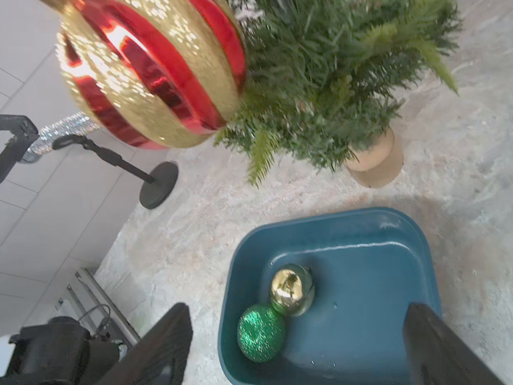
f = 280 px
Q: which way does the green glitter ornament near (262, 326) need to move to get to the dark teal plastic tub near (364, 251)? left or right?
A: right
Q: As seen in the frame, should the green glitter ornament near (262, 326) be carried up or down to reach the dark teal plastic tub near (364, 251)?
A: up
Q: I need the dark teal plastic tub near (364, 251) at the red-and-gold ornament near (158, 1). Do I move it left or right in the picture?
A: left
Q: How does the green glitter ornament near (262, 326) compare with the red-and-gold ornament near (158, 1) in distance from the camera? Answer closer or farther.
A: farther
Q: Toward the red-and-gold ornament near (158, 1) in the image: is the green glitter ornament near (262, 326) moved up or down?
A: up
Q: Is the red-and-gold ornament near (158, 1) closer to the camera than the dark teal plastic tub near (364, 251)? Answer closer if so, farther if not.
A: closer
